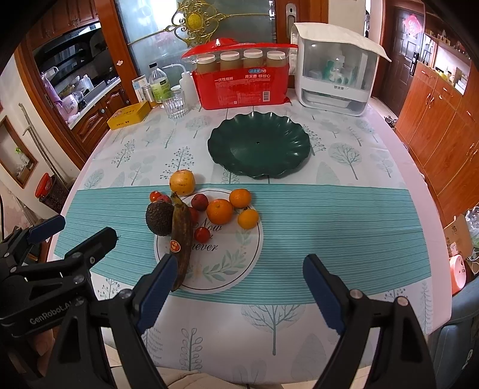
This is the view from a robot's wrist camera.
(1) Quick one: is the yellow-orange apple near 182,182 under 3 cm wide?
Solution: nope
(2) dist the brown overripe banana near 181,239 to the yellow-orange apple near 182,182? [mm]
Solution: It comes to 114 mm.
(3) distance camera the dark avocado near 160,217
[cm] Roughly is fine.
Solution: Its depth is about 28 cm.
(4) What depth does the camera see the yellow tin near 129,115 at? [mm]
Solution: Approximately 555 mm.
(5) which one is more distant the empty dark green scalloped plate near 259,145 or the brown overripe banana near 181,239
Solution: Probably the empty dark green scalloped plate.
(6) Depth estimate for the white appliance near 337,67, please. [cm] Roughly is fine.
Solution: Depth: 38 cm.
